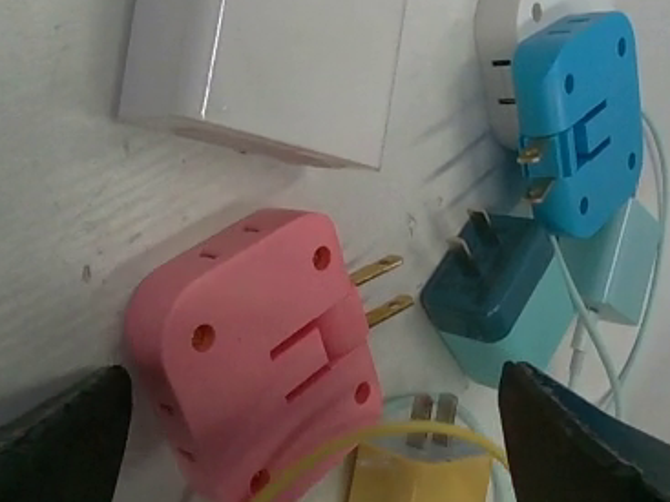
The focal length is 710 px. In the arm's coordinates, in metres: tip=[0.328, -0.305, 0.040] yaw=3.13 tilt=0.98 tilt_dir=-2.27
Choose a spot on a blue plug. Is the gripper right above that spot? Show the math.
Blue plug: at (495, 296)
Going straight down, the gripper lands at: (267, 356)
Gap right in the image ≈ 0.078 m
Gap up in the image ≈ 0.003 m
Image right, in the arm's axes = (cos(yaw), sin(yaw)) = (cos(3.13), sin(3.13)) = (-1.000, 0.012)
Image up, in the arm's axes = (-sin(yaw), cos(yaw)) = (-0.012, -1.000)
Move = gap right × image right + gap up × image up = 0.078 × (-1.000, 0.012) + 0.003 × (-0.012, -1.000) = (-0.078, -0.002) m
Goal = tip + move = (0.328, -0.305) + (-0.078, -0.002) = (0.250, -0.307) m
Distance to move = √((-0.078)² + (-0.002)²) = 0.078 m
Lined up (within 0.02 m)? 0.078 ≥ 0.02, so no
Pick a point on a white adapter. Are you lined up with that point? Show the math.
White adapter: at (267, 17)
Going straight down, the gripper lands at: (267, 356)
Gap right in the image ≈ -0.009 m
Gap up in the image ≈ 0.071 m
Image right, in the arm's axes = (cos(yaw), sin(yaw)) = (cos(3.13), sin(3.13)) = (-1.000, 0.012)
Image up, in the arm's axes = (-sin(yaw), cos(yaw)) = (-0.012, -1.000)
Move = gap right × image right + gap up × image up = -0.009 × (-1.000, 0.012) + 0.071 × (-0.012, -1.000) = (0.008, -0.071) m
Goal = tip + move = (0.328, -0.305) + (0.008, -0.071) = (0.336, -0.376) m
Distance to move = √(0.008² + (-0.071)²) = 0.071 m
Lined up (within 0.02 m)? 0.071 ≥ 0.02, so no
